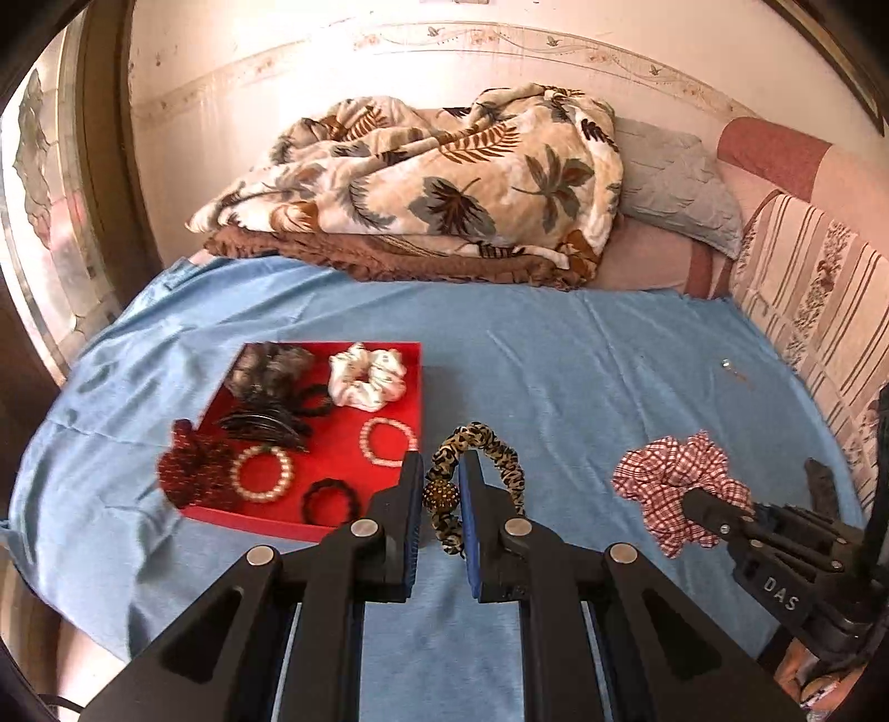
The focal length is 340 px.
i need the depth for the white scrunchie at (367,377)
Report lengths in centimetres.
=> approximately 37.2 centimetres
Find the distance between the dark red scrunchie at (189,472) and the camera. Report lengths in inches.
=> approximately 9.2 inches
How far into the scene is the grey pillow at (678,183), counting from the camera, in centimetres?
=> approximately 49.4 centimetres
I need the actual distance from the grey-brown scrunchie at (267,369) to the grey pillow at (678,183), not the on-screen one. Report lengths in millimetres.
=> approximately 791 millimetres
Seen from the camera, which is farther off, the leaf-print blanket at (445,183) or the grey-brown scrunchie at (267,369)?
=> the leaf-print blanket
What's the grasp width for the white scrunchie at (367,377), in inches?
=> approximately 3.2 inches
